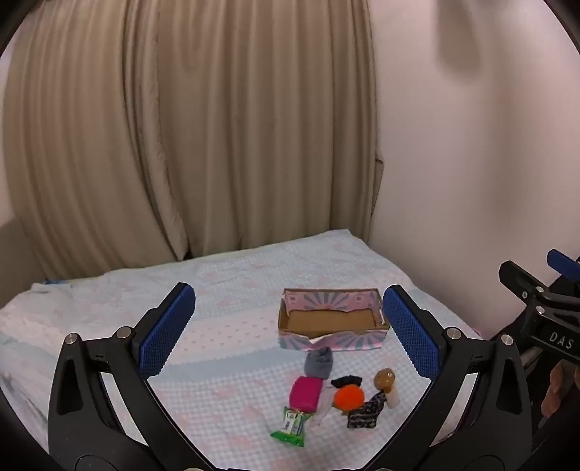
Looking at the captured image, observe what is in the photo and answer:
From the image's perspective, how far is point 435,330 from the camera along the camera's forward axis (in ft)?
0.21

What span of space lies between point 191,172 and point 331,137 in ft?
2.21

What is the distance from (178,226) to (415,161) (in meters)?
1.09

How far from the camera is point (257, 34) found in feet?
2.29

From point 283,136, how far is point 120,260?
3.232 ft

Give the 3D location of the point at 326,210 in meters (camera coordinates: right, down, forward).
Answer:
(0.195, -0.069, 1.186)

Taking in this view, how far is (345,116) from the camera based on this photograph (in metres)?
1.02

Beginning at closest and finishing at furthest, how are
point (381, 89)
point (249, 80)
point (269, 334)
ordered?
point (269, 334) → point (249, 80) → point (381, 89)

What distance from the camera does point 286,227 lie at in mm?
1150

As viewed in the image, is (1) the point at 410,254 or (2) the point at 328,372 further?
(1) the point at 410,254

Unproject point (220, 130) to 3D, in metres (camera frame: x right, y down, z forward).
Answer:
(-0.283, -0.379, 0.831)

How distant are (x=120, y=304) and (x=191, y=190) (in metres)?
0.61

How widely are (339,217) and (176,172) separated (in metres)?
0.89

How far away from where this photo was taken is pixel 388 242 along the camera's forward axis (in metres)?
1.14

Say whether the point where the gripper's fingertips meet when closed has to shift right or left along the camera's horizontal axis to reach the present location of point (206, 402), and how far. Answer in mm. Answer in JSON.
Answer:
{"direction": "left", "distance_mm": 218}

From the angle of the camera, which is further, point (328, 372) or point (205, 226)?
point (205, 226)

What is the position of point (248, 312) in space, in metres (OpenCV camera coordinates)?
(-0.145, 0.311, 0.737)

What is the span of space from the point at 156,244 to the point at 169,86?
2.288 feet

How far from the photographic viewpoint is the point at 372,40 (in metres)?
0.83

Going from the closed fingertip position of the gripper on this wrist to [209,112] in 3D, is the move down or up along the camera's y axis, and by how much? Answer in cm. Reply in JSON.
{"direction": "up", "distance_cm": 47.5}

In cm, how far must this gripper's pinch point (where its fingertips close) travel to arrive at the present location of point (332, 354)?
56.6

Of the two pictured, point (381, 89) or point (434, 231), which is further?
point (381, 89)

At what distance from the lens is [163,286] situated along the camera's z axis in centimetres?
83.7

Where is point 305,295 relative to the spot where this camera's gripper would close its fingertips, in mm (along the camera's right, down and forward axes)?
(49, 189, 547)

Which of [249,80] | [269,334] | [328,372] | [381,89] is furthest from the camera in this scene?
[381,89]

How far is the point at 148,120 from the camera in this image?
656mm

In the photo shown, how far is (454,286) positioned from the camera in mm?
739
